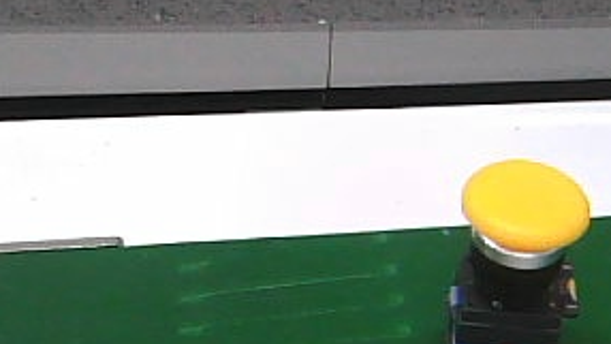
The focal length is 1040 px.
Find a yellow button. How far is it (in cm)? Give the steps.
Location: (524, 204)
Endpoints: (464, 207), (588, 207)
Size in the image = 588 - 464 = 124 px
Actual size: about 3.8 cm
Distance = focal length * actual size / size in the image = 1040 * 3.8 / 124 = 31.9 cm
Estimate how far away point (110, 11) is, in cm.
53.2
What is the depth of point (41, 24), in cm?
53.3
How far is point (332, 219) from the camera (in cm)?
51.9
